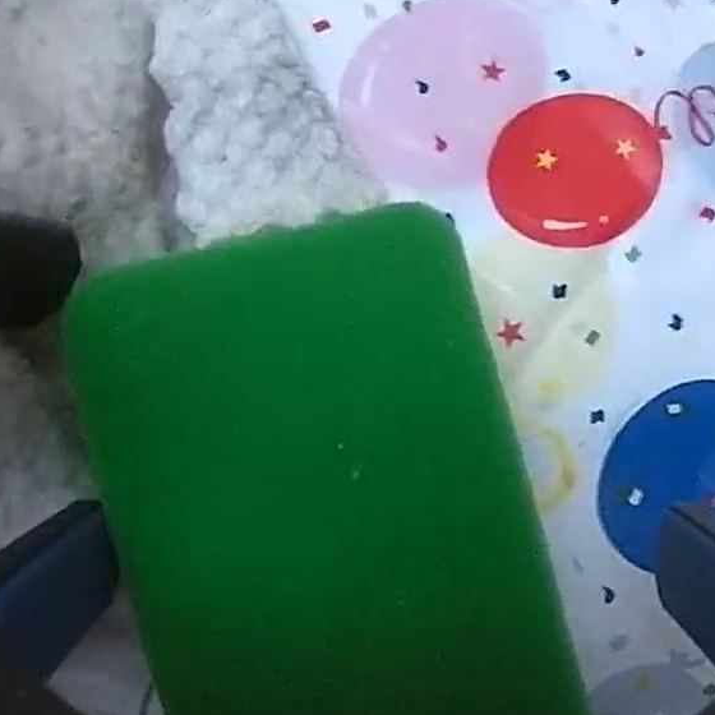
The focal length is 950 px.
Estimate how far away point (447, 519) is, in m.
0.144
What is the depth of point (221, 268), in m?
0.149
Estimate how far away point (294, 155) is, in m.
0.185
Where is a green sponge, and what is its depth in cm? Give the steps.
Pixel: (326, 531)
Edges: (127, 582), (525, 477)
Apparent size = sqrt((525 - 127)^2 + (582 - 477)^2) = 412 px
Actual size ≈ 6.4 cm
Depth = focal length * actual size / apparent size = 950 * 6.4 / 412 = 14.8 cm
